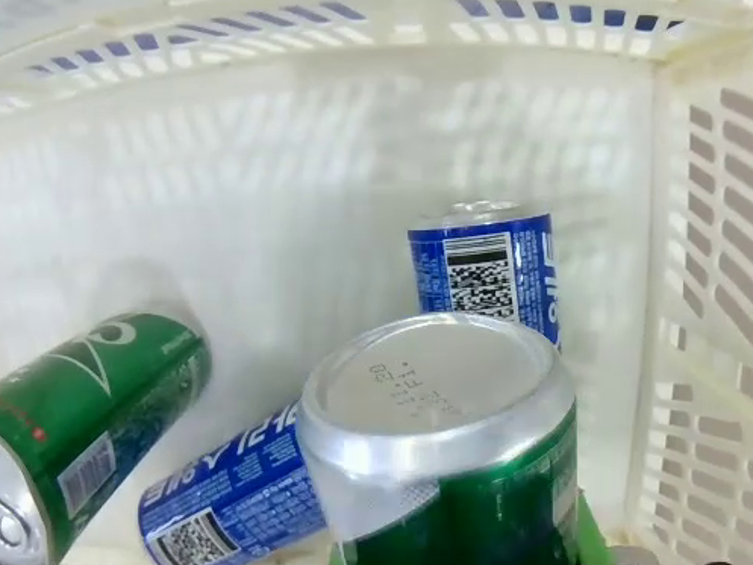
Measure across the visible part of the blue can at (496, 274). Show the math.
Actual size ≈ 5.2 cm
Opposite edges: (417, 277), (555, 272)
Apparent size = sqrt((555 - 417)^2 + (277 - 272)^2) = 138 px
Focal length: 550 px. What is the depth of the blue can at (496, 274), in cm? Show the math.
Depth = focal length * actual size / apparent size = 550 * 5.2 / 138 = 20.7 cm
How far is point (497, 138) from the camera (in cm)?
20.4
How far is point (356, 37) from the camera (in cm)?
18.0
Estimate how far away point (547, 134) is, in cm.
20.6
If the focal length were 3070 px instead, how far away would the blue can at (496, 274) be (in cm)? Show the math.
Depth = focal length * actual size / apparent size = 3070 * 5.2 / 138 = 115.7 cm
